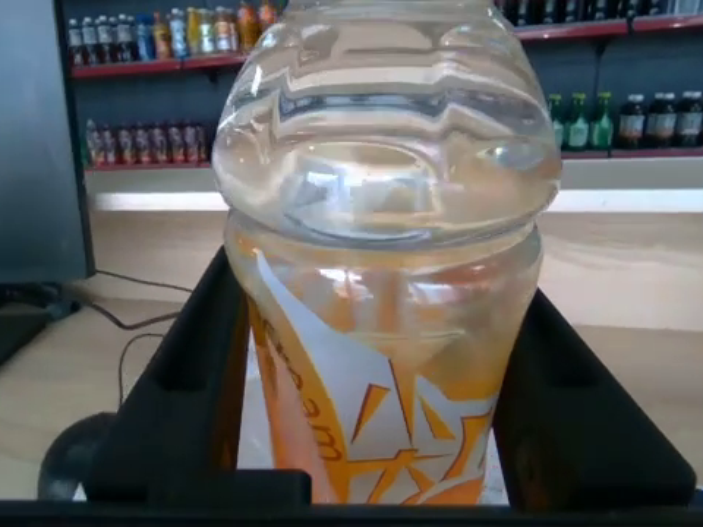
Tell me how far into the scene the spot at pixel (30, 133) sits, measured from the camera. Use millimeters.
430

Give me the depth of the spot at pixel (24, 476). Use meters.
0.360

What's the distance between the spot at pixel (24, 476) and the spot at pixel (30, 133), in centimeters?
30.1

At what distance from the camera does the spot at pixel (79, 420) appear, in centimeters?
37.8

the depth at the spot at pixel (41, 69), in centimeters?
42.2

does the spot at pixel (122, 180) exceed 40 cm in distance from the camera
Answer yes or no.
yes

